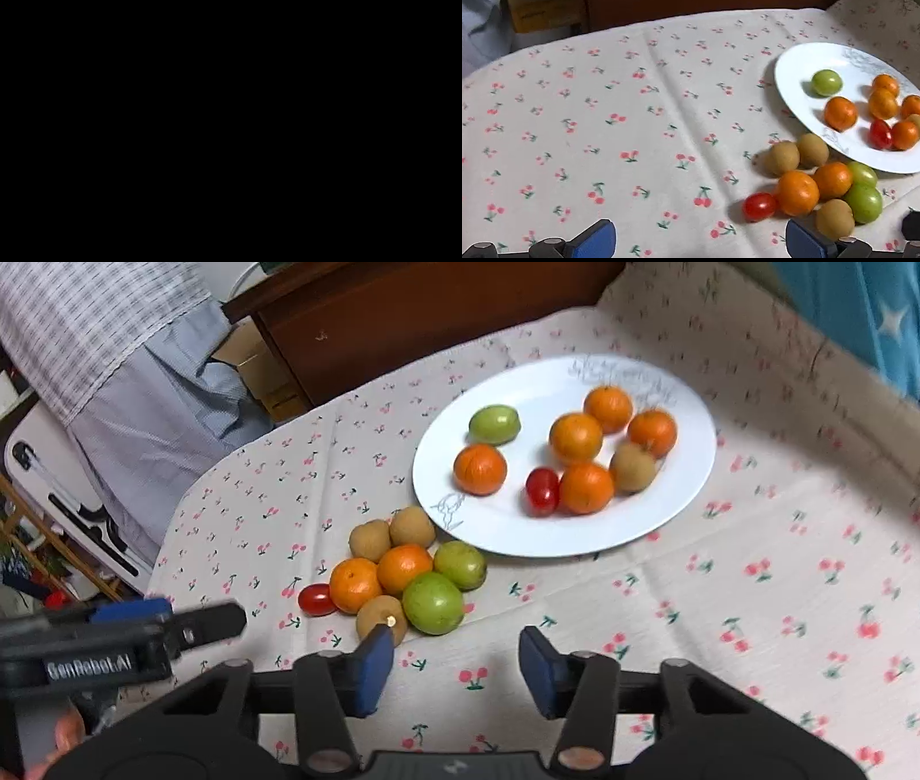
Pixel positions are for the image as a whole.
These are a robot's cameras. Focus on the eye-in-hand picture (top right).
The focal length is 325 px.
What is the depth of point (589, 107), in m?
0.28
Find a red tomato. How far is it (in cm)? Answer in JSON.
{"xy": [760, 206], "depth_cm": 21.4}
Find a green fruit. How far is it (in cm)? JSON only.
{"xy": [826, 82], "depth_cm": 30.4}
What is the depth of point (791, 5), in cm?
47.3
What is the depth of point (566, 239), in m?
0.20
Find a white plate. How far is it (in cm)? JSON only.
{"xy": [798, 63], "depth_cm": 34.3}
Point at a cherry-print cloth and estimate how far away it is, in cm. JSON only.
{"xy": [616, 128], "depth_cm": 26.7}
